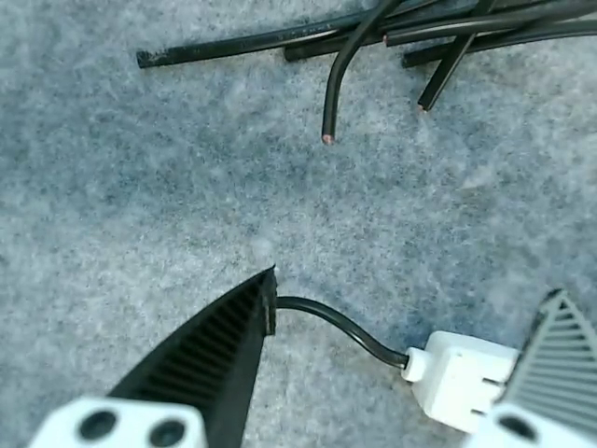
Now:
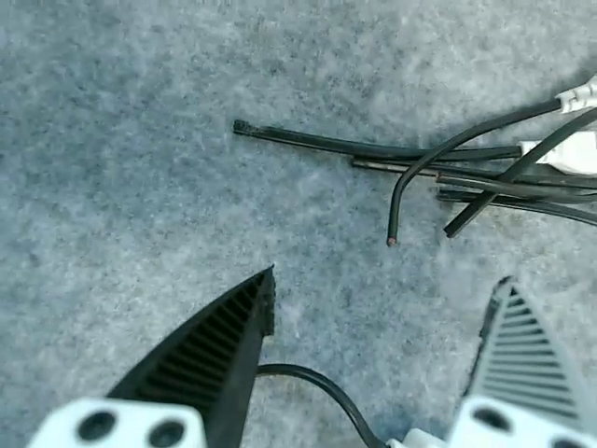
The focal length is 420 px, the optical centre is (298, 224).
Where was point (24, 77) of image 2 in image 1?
out of view
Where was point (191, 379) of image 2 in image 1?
on the gripper
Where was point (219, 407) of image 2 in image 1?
on the gripper
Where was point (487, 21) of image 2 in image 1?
out of view
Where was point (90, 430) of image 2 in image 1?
on the gripper
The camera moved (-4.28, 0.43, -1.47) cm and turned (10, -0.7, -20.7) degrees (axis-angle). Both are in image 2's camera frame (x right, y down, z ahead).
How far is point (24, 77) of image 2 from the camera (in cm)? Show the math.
Same point in image 1: out of view, so can't triangulate
Estimated depth ≈ 27.0 cm
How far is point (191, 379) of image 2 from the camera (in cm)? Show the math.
Same point in image 1: it moves with the camera, so can't triangulate
Estimated depth ≈ 9.0 cm
